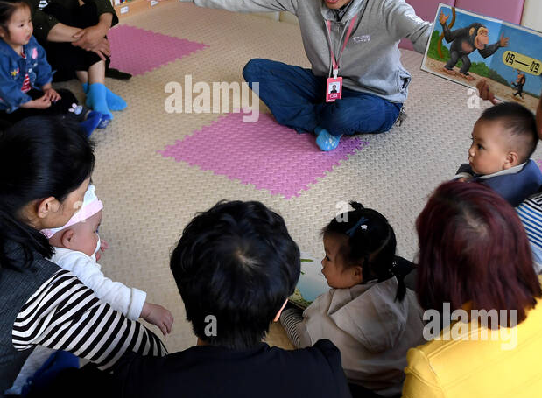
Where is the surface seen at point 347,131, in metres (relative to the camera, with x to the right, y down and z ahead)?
(0.32, -0.29, 3.48)

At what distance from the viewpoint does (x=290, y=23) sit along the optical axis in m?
4.87

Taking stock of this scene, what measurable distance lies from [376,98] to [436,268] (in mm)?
2116

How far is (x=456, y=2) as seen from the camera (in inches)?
170

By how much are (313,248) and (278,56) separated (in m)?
1.86

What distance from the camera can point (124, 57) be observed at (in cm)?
428

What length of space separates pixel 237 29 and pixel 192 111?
119cm

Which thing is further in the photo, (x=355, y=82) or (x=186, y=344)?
(x=355, y=82)

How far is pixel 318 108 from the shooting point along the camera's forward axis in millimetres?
3565

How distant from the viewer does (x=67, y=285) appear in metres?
1.46

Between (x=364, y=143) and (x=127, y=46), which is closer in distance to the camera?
(x=364, y=143)

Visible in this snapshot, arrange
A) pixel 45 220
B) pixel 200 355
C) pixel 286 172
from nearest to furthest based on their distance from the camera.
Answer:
pixel 200 355 → pixel 45 220 → pixel 286 172

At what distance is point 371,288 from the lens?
6.32 ft

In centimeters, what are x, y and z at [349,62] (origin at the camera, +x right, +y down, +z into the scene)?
(34, -59, 349)

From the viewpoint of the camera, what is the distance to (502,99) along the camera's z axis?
2886 mm

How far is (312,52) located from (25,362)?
2.21 metres

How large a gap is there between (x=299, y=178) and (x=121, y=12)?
2.15 m

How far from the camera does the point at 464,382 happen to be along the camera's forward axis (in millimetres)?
1416

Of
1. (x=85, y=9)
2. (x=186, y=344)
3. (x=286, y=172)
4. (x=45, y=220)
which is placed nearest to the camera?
(x=45, y=220)

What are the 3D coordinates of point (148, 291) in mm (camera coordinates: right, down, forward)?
(-384, 288, 2542)

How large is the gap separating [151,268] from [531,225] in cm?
127

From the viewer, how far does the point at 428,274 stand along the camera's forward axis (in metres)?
1.47

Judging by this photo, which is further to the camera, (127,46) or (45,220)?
(127,46)
